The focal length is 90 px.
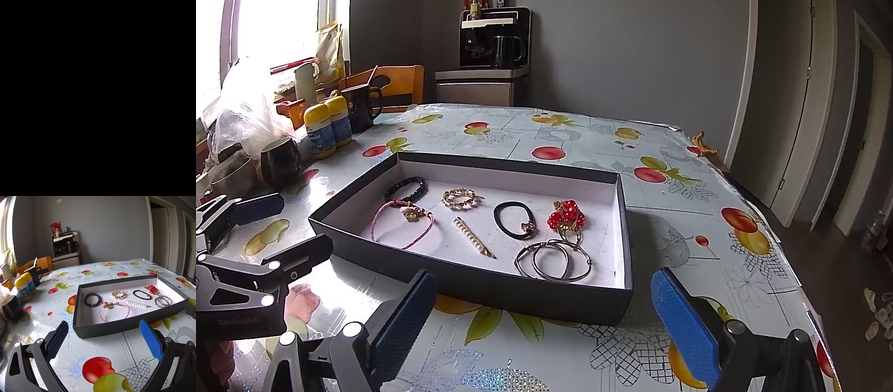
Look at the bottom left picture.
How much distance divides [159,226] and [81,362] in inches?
98.63

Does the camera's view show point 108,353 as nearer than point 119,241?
Yes

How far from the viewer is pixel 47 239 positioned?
3.718 feet

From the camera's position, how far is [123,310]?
22.3 centimetres

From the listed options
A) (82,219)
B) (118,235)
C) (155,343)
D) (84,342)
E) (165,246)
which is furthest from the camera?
(165,246)

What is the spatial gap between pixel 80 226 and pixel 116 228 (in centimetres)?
57.1

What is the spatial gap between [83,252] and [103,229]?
0.48 meters

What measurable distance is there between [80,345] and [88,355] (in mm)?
27

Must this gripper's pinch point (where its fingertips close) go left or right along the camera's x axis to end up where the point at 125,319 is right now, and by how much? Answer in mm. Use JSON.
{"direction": "right", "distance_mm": 38}

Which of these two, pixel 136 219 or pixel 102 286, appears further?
pixel 136 219

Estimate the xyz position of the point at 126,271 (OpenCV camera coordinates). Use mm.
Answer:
(150, -120, 465)

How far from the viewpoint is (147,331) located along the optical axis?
7.9 cm

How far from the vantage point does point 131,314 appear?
0.675 ft

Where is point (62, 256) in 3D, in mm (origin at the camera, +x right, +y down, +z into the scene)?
(-440, -461, 1031)

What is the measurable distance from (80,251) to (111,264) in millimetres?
948

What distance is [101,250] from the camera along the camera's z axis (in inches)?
53.51

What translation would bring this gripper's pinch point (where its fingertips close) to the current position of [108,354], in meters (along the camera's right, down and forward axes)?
(0.008, 0.068, 0.006)

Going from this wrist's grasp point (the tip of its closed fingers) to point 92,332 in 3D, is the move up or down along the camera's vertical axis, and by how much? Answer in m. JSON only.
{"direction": "down", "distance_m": 0.033}

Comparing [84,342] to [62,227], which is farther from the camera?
[62,227]

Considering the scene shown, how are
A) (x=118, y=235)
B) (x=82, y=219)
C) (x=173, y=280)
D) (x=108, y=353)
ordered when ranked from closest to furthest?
(x=108, y=353)
(x=173, y=280)
(x=82, y=219)
(x=118, y=235)

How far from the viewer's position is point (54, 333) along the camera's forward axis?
3.13 inches

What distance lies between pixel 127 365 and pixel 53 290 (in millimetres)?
383

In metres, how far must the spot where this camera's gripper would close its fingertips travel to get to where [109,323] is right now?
0.03

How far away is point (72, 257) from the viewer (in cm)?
105.6

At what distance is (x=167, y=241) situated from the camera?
1.53m

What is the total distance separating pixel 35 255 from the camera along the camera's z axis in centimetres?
109.4

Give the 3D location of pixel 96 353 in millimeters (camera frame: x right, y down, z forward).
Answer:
(-5, 106, 140)
